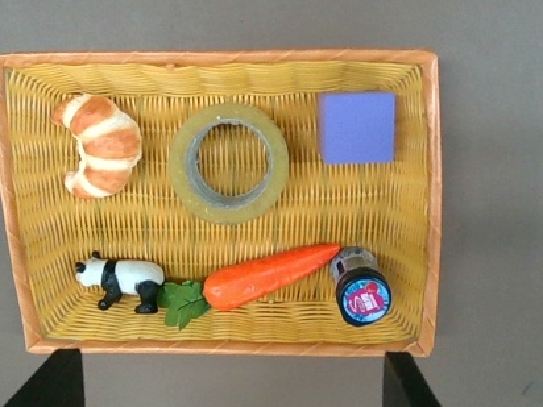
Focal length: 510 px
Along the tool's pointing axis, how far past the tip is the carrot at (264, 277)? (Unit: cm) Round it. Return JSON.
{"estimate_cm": 34}
